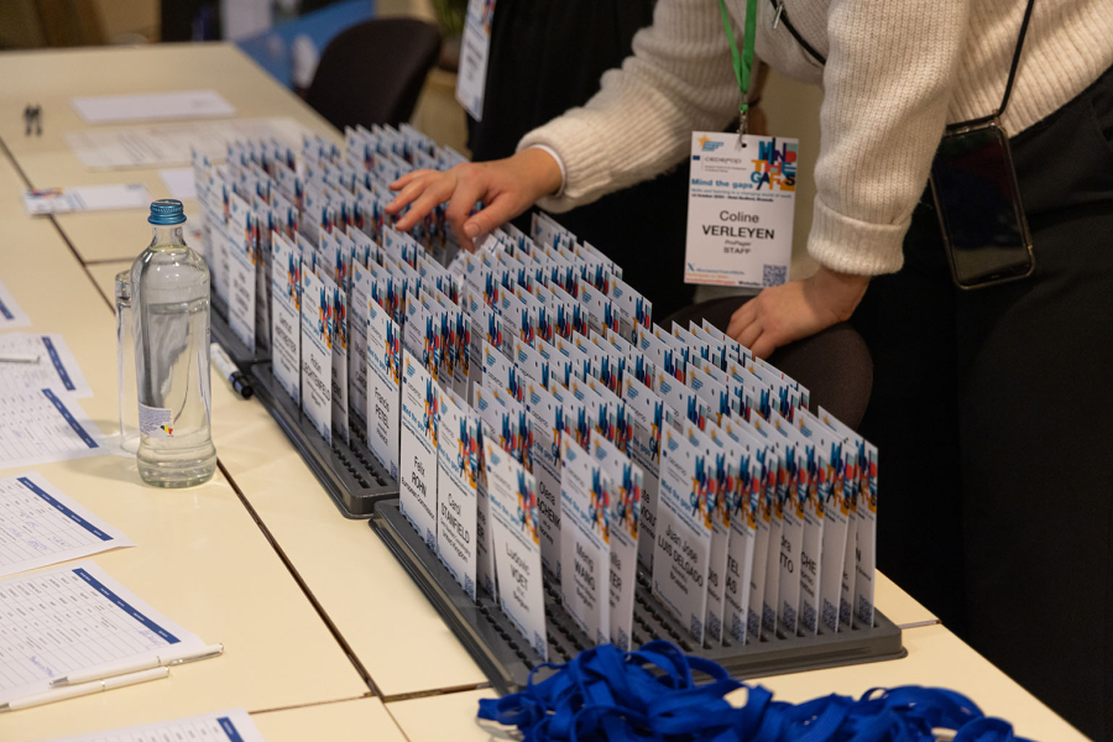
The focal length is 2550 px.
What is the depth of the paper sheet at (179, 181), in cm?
319.1
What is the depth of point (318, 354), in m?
2.31
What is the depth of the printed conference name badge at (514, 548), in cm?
200.6
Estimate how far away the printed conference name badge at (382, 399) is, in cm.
223.0
